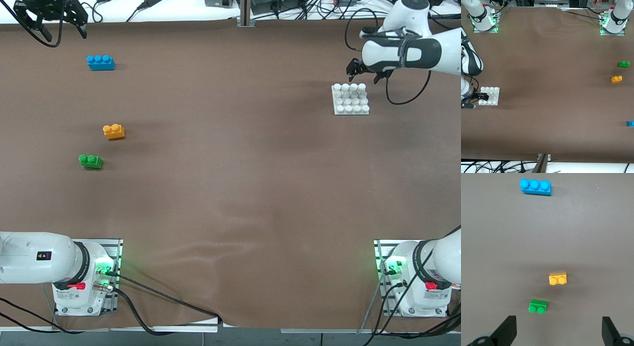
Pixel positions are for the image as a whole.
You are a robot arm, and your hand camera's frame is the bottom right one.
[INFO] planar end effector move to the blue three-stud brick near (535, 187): 0.09 meters to the left and 0.28 meters up
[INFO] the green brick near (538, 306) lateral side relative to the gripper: left
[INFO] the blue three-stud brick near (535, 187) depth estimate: 0.45 meters
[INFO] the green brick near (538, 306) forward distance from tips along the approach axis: 0.36 meters
